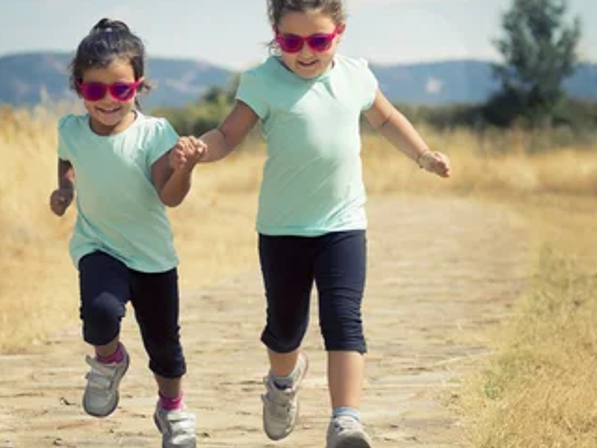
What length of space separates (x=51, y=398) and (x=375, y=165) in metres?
23.0

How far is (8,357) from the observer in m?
8.37

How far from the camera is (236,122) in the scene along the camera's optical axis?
17.8 ft

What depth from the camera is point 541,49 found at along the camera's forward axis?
5540 cm

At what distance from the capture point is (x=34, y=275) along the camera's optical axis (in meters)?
13.6

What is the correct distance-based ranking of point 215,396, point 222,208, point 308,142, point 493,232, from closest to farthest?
point 308,142
point 215,396
point 493,232
point 222,208

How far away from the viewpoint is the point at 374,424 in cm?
625

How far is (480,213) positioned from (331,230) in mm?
16453

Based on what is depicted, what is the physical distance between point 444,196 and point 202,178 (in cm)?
434

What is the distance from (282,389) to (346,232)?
676 mm

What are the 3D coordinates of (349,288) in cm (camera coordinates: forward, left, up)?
(541, -18, -23)

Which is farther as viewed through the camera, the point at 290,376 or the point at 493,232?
the point at 493,232

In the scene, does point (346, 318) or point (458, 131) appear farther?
point (458, 131)

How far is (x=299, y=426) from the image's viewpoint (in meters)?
6.36

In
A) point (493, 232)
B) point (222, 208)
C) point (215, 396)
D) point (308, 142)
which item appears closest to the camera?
point (308, 142)

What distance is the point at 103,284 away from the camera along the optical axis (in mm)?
5425

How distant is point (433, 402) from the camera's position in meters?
6.73

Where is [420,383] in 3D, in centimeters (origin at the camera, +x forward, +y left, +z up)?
(728, -59, -77)

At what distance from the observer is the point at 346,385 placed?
5384 millimetres

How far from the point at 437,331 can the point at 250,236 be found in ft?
30.5

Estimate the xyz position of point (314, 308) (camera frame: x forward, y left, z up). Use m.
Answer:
(11.34, -0.12, -0.64)

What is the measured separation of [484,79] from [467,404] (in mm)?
52144
